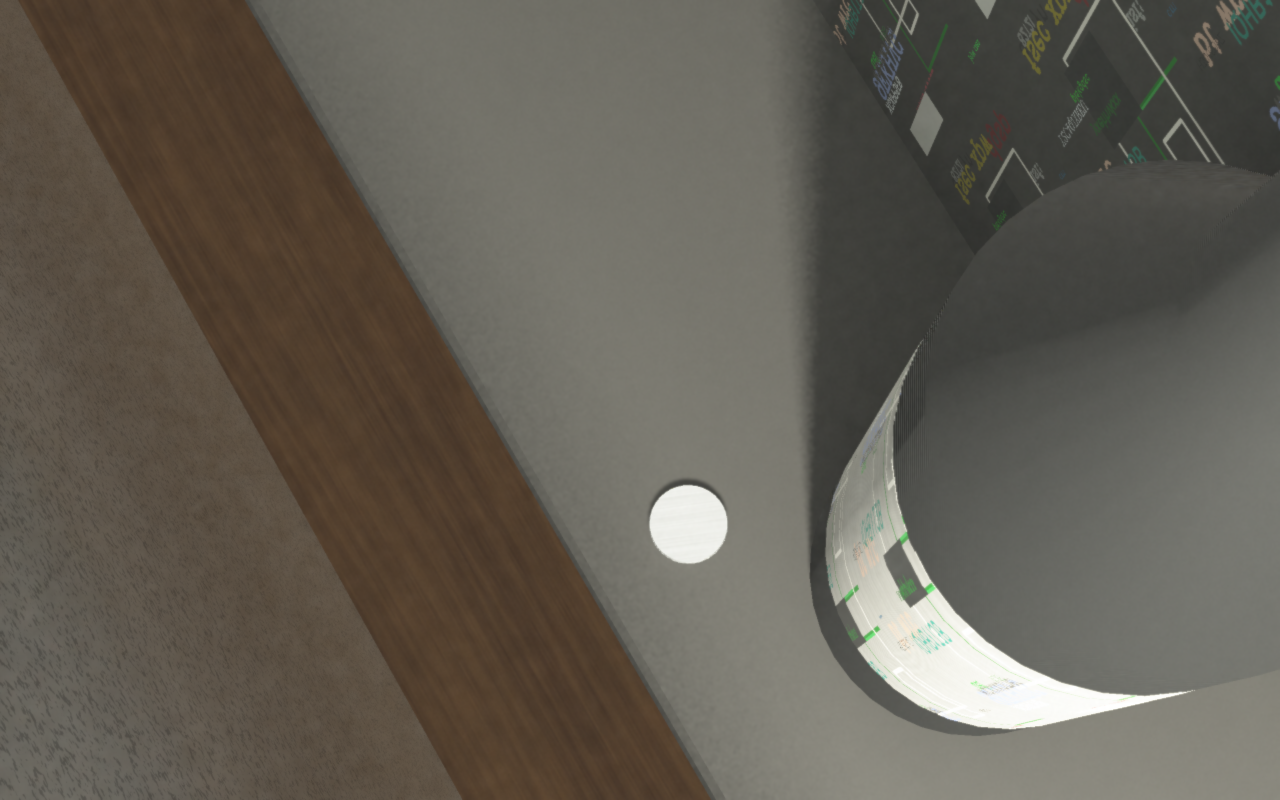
Question: distance camera the point at (518, 288)
[cm]
Answer: approx. 47 centimeters

Question: Along the viewing direction, how far away is the coin at pixel (688, 524), in cm?
Answer: approx. 45 centimeters

Question: The point at (269, 135) or the point at (952, 113), which one's closer?
Answer: the point at (952, 113)

Question: Is the point at (1200, 503) nearer to the camera than the point at (666, 503), or the other way round?
Answer: the point at (1200, 503)

Question: Estimate the real-world distance between the coin at pixel (688, 524) and the point at (518, 288). [cm]
Answer: approx. 7 centimeters

